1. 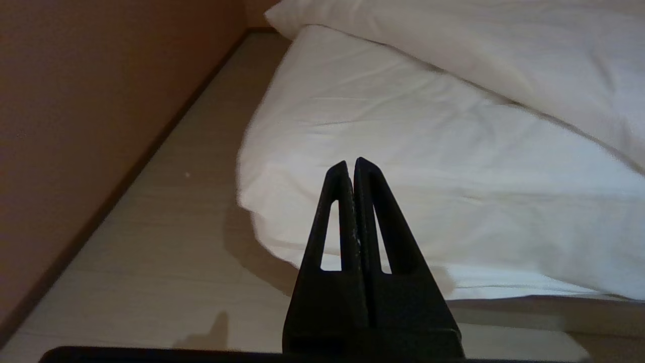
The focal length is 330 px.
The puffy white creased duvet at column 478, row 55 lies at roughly 56.5 cm from the camera.
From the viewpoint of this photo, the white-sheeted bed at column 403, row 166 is 50.3 cm away.
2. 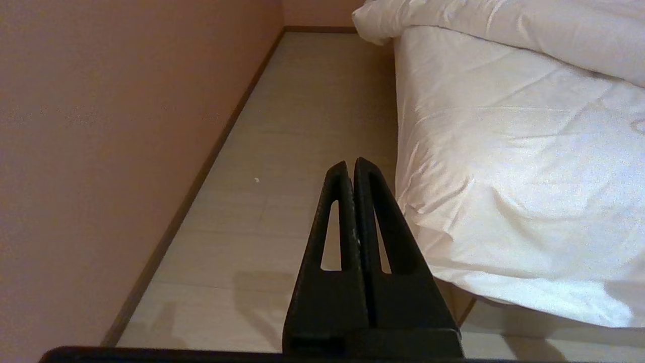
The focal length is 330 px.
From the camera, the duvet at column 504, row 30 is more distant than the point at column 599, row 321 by 17.3 cm.
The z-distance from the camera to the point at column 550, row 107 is 55.4 cm.
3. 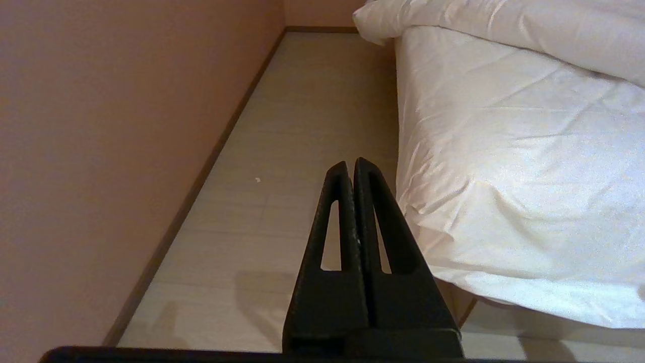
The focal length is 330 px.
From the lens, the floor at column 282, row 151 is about 140.3 cm away.
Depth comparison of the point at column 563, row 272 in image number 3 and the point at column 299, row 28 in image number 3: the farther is the point at column 299, row 28 in image number 3.
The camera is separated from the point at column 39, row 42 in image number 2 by 59.4 cm.
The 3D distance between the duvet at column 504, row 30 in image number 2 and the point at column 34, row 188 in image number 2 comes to 101.2 cm.
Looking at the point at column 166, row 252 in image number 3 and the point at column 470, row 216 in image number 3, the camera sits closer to the point at column 470, row 216 in image number 3.
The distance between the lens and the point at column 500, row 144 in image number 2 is 50.2 cm.
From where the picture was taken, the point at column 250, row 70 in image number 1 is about 199.8 cm away.
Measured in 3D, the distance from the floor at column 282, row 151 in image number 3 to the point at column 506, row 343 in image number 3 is 102.1 cm.
